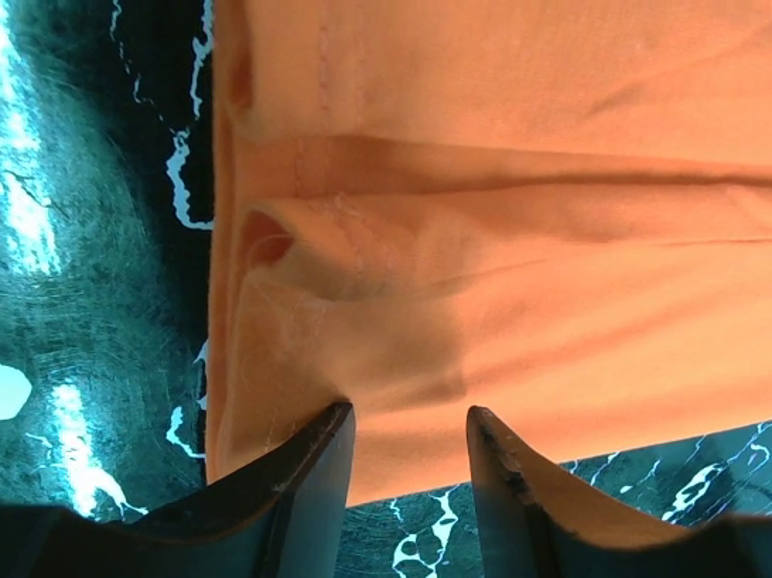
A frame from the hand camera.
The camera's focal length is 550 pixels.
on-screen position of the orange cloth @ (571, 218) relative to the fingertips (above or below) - above
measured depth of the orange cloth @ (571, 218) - 4.7 inches
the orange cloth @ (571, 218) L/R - right
